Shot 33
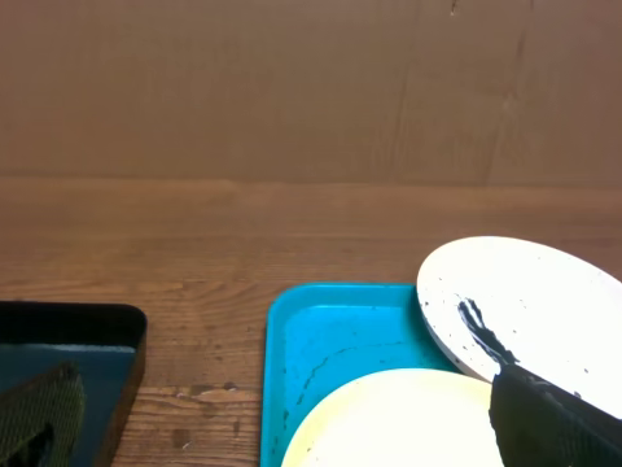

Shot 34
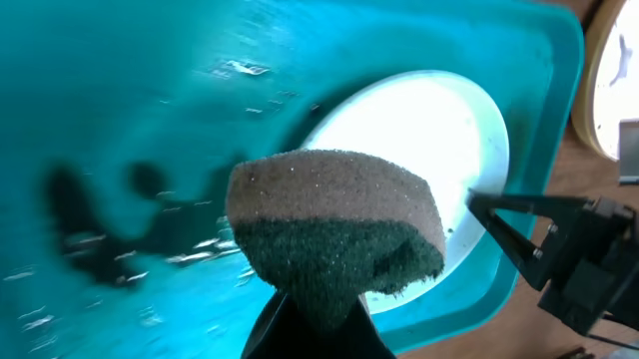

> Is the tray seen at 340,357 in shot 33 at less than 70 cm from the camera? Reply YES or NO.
YES
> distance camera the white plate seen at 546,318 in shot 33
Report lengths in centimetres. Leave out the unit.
36.2
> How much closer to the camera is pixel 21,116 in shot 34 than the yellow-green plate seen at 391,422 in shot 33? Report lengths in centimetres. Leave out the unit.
12.6
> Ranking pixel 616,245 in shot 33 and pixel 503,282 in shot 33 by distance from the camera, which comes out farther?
pixel 616,245 in shot 33
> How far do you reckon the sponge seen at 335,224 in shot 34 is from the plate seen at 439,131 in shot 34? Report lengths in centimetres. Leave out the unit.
18.9
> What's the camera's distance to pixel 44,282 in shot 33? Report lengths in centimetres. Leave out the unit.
38.0
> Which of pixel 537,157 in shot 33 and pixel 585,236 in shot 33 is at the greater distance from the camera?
pixel 537,157 in shot 33
